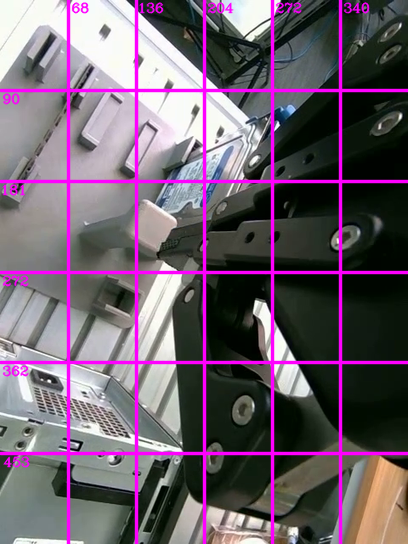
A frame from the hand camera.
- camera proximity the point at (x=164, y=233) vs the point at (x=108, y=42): the point at (x=164, y=233)
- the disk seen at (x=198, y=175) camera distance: 11.6 inches
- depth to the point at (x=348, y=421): 2.2 inches
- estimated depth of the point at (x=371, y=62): 3.1 inches
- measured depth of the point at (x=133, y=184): 13.7 inches
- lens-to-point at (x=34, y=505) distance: 6.7 inches
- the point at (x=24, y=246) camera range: 11.7 inches
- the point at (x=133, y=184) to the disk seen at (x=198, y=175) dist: 3.4 inches
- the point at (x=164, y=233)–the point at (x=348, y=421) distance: 6.9 inches
